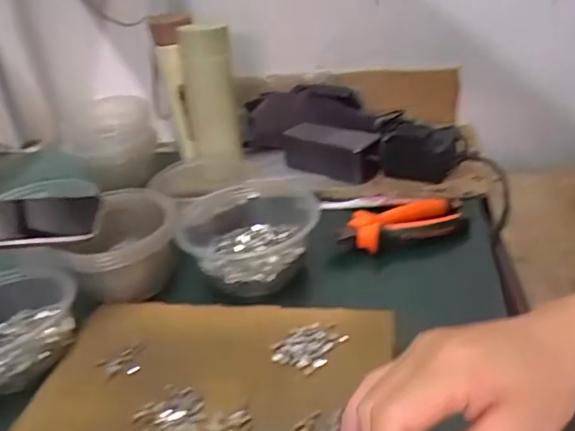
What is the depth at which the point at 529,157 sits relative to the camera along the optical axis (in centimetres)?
72.1

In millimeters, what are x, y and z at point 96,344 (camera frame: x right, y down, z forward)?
(-160, 108, 421)

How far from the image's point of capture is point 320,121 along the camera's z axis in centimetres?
72.6

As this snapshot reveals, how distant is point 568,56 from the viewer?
64.3 centimetres

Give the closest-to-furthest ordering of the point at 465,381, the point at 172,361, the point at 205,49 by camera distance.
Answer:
the point at 465,381 → the point at 172,361 → the point at 205,49

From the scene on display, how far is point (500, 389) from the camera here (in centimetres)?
22.6

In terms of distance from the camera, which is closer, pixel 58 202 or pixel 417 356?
pixel 417 356

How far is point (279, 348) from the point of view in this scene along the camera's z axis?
39.4cm

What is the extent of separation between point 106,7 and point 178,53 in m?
0.257

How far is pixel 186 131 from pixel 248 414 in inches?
17.68

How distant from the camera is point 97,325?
0.443 m

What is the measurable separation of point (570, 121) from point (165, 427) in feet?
2.197

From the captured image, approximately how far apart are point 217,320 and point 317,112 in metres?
0.393

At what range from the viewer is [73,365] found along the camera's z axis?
16.09 inches

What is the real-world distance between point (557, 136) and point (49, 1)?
2.723ft

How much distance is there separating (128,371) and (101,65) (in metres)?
0.622

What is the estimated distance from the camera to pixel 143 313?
44.8 centimetres

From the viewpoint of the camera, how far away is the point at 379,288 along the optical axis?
0.520 metres

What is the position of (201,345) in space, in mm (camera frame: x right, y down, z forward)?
(-68, 103, 400)

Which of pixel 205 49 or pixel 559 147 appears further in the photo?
pixel 559 147

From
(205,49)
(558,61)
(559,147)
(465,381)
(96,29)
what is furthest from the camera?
(96,29)

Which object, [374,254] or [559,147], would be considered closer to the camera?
[374,254]

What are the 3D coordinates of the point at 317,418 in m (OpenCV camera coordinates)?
(0.020, 0.135, 0.334)
